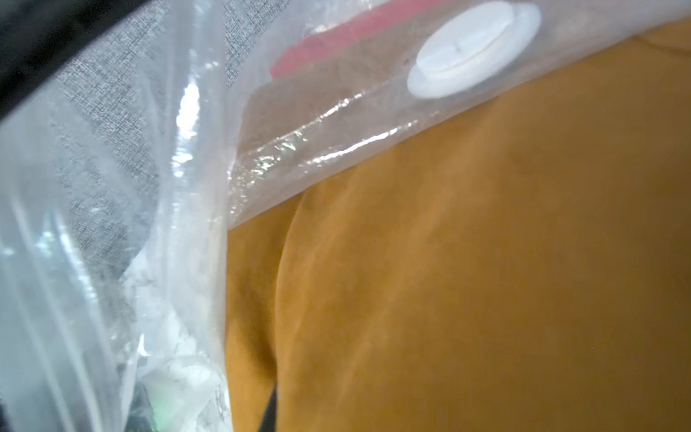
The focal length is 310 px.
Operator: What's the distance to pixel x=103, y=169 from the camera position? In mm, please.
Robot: 465
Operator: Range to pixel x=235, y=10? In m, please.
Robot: 0.513
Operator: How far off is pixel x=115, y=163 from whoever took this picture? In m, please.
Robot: 0.474
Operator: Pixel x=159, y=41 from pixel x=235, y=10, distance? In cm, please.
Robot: 14.0
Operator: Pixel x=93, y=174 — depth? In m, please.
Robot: 0.457
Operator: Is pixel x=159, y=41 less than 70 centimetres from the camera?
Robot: yes
